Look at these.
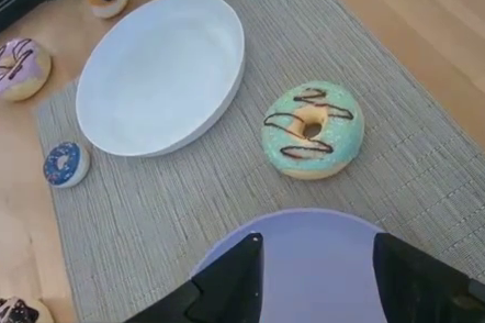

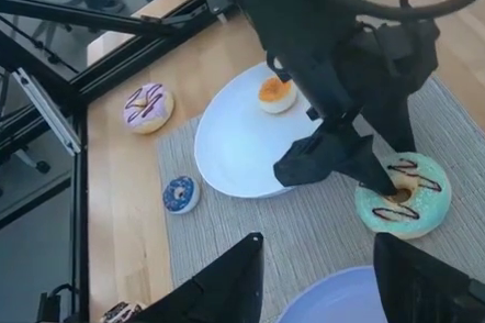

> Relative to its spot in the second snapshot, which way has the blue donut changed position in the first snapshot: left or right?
left
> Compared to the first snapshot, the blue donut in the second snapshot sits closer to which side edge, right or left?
right
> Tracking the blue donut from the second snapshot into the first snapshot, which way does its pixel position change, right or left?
left
